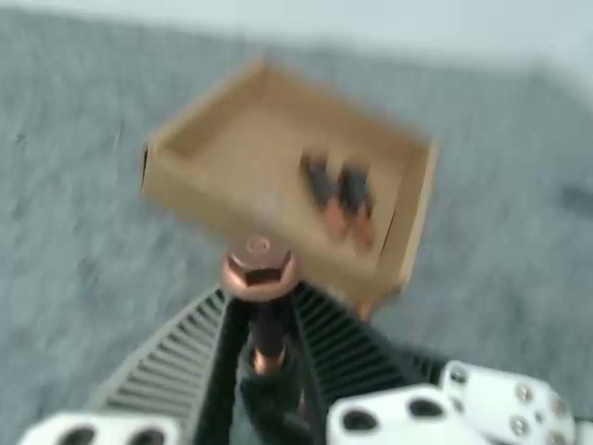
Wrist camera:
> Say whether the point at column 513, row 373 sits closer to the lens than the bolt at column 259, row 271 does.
Nope
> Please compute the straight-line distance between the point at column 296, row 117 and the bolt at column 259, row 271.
~219 mm
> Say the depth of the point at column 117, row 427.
~71 mm
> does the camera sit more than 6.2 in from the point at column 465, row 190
Yep
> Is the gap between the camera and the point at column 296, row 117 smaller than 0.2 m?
Nope
